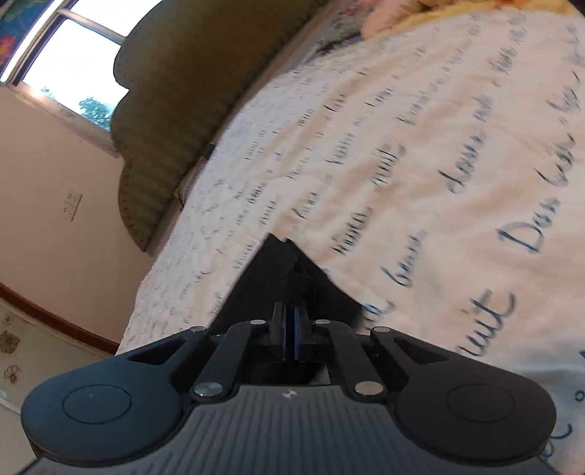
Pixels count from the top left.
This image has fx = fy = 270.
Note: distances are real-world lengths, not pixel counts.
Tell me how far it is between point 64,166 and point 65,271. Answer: 24 in.
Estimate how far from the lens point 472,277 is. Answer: 4 in.
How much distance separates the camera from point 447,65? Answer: 7 in.
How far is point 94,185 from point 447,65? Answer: 62 in.
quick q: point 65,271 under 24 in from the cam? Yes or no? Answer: No.
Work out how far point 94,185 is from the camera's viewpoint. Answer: 46 in.
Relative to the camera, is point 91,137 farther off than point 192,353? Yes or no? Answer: Yes.
